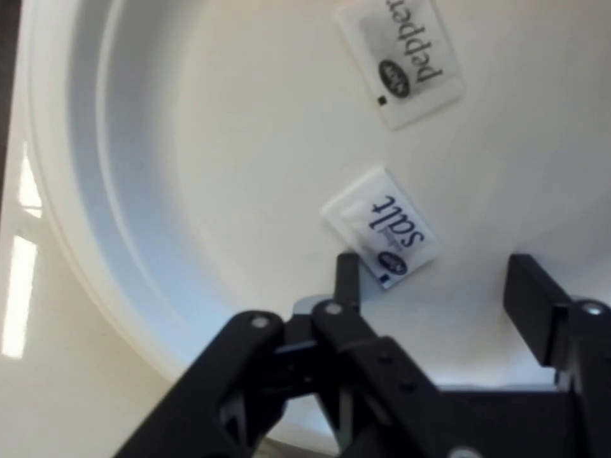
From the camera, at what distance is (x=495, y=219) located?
0.151m

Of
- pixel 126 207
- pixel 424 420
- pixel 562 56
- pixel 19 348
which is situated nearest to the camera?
pixel 424 420

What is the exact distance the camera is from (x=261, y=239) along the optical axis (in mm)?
160

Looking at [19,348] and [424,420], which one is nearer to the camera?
[424,420]

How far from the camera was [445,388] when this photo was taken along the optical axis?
0.170 m

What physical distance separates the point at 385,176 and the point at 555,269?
0.068m

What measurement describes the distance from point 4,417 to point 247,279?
0.118 meters

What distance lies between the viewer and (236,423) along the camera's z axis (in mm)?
94

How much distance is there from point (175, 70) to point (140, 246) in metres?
0.058

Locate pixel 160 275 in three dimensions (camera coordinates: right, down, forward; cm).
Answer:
(-4.8, 1.6, 16.1)

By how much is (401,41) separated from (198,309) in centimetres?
10.9

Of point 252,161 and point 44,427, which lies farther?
point 44,427

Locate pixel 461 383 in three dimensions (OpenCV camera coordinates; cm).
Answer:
(5.9, 5.8, 17.1)

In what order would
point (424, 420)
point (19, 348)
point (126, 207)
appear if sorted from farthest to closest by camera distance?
point (19, 348)
point (126, 207)
point (424, 420)

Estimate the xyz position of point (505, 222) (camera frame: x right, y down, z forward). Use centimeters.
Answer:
(6.7, -0.2, 15.1)

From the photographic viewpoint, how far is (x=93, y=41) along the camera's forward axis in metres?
0.137

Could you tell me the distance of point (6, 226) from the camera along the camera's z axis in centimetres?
16.6

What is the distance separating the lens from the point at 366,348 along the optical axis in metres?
0.098

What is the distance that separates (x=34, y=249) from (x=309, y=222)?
0.309ft

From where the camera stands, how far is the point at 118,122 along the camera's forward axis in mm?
148

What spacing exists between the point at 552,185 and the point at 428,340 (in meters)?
0.069

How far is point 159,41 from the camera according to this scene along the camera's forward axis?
0.459 ft

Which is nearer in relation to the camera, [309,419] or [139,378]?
[309,419]
